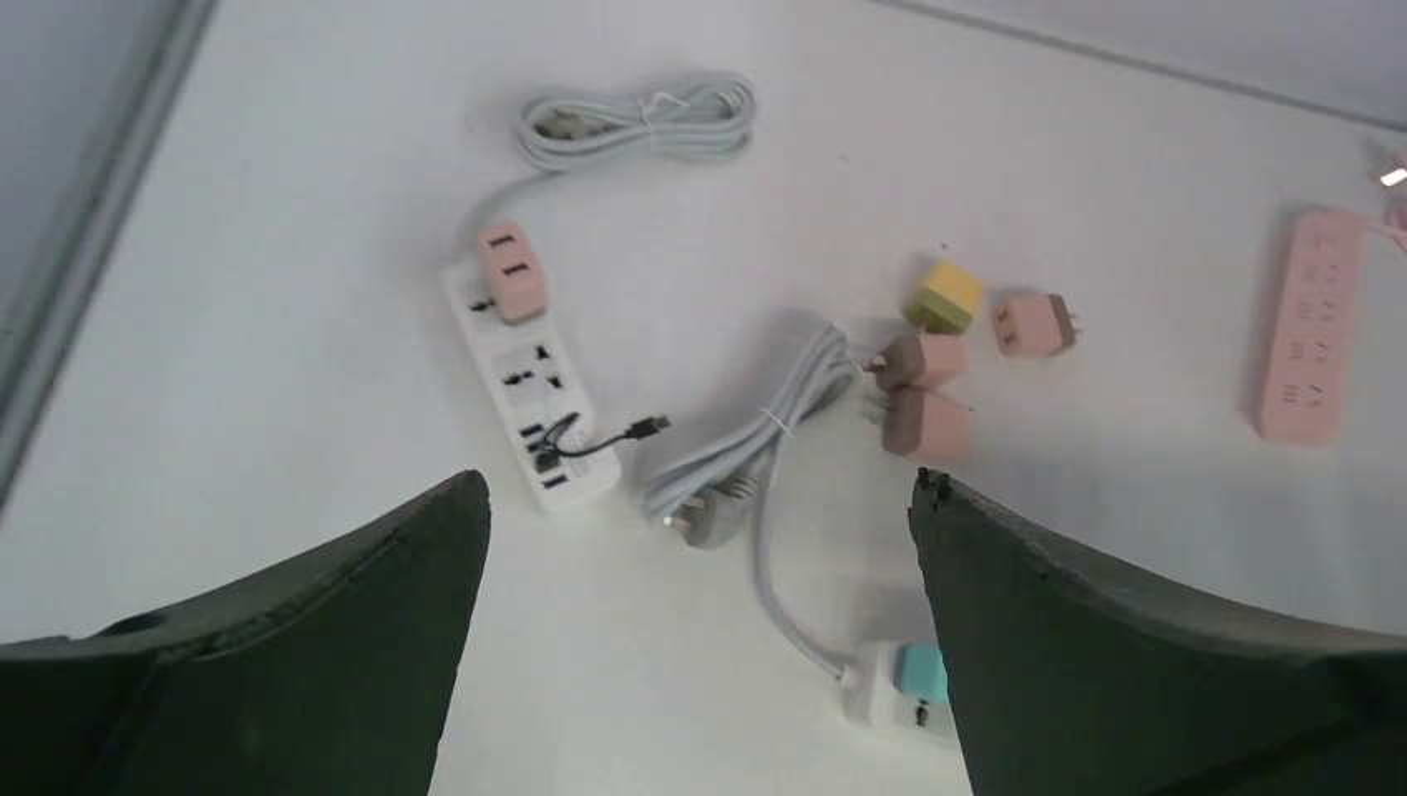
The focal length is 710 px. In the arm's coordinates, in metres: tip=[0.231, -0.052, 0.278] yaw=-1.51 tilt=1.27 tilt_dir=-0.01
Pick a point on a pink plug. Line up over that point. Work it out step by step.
Pink plug: at (511, 269)
Where the gripper would land: (604, 608)
Offset right in the picture ≈ -0.062 m
Offset up in the picture ≈ 0.164 m
Picture right, in the arm's axes = (cos(yaw), sin(yaw)) = (cos(-1.51), sin(-1.51)) = (0.061, -0.998)
Picture up, in the arm's axes = (-sin(yaw), cos(yaw)) = (0.998, 0.061)
Move = offset right × picture right + offset up × picture up = -0.062 × (0.061, -0.998) + 0.164 × (0.998, 0.061) = (0.160, 0.072) m
Goal = tip + move = (0.231, -0.052) + (0.160, 0.072) = (0.391, 0.020) m
Length of the move = √(0.160² + 0.072²) = 0.175 m
Already lined up (within 0.02 m)? 0.175 ≥ 0.02, so no
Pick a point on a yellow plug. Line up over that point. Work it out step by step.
Yellow plug: at (941, 296)
Where the gripper would land: (604, 608)
Offset right in the picture ≈ 0.218 m
Offset up in the picture ≈ 0.207 m
Picture right, in the arm's axes = (cos(yaw), sin(yaw)) = (cos(-1.51), sin(-1.51)) = (0.061, -0.998)
Picture up, in the arm's axes = (-sin(yaw), cos(yaw)) = (0.998, 0.061)
Move = offset right × picture right + offset up × picture up = 0.218 × (0.061, -0.998) + 0.207 × (0.998, 0.061) = (0.220, -0.205) m
Goal = tip + move = (0.231, -0.052) + (0.220, -0.205) = (0.451, -0.257) m
Length of the move = √(0.220² + (-0.205)²) = 0.301 m
Already lined up (within 0.02 m)? 0.301 ≥ 0.02, so no
